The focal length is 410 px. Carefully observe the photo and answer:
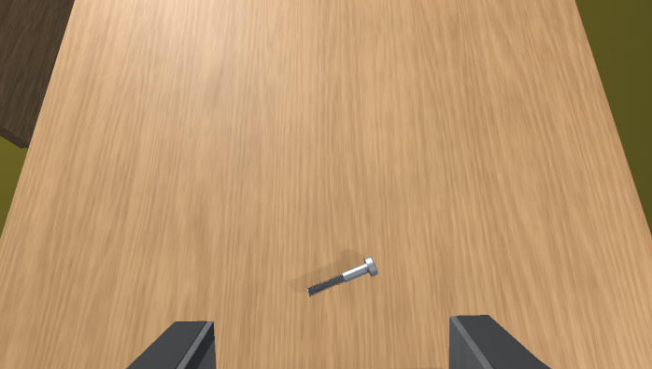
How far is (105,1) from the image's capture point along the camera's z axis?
46.2cm

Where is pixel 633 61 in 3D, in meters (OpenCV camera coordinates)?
(0.930, -0.372, 1.226)

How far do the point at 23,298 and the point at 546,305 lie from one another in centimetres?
41.3

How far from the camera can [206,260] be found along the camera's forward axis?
0.34m

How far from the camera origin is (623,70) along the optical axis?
3.988ft

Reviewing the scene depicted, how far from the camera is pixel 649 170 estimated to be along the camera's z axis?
3.569ft

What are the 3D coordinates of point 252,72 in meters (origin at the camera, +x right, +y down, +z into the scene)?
(-0.073, -0.112, 0.409)

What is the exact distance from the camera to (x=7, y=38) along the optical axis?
116.7 cm

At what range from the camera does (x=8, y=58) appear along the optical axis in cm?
117.1

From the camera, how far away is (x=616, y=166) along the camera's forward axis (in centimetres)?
34.2

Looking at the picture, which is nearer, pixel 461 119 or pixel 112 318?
pixel 112 318

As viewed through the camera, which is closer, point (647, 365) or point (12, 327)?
point (647, 365)

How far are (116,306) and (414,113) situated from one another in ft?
0.99

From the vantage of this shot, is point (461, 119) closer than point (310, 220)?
No

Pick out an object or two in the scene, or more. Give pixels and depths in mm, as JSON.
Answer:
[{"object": "bolt", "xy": [346, 276], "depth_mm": 312}]

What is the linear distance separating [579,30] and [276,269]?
370 mm

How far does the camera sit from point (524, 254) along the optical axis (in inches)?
12.57

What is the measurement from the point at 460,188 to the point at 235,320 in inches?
8.35
